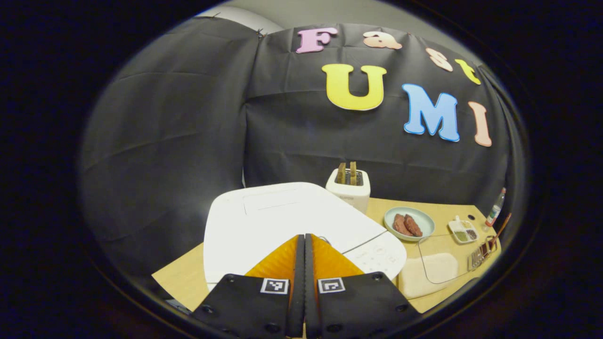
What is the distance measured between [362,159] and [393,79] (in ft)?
1.799

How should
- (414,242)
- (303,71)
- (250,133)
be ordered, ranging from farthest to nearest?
1. (250,133)
2. (303,71)
3. (414,242)

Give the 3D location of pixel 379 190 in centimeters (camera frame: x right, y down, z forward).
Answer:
(42.2, 11.9, 72.9)

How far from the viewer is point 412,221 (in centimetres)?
42.1

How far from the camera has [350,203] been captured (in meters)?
0.422

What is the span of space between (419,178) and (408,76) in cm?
64.0

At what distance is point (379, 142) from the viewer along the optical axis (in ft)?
2.198

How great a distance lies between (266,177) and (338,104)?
66.0cm

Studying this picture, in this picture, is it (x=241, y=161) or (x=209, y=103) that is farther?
(x=241, y=161)

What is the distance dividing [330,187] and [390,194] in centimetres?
47.2

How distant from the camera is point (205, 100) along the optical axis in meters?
0.626

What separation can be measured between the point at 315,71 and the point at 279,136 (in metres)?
0.495

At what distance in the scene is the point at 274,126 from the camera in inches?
33.22

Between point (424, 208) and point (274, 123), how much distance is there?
99.5 cm

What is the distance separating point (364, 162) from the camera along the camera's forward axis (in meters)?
0.725

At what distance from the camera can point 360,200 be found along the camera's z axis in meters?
0.413

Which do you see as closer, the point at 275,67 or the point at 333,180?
the point at 333,180

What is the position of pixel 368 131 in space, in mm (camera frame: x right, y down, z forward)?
(335, -224, 677)

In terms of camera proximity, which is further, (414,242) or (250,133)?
(250,133)

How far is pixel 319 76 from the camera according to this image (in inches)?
26.78

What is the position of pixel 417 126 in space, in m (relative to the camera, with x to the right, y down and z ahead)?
(0.581, -0.252, 0.558)

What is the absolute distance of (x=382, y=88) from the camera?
581 mm

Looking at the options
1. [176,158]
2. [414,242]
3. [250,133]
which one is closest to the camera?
[414,242]
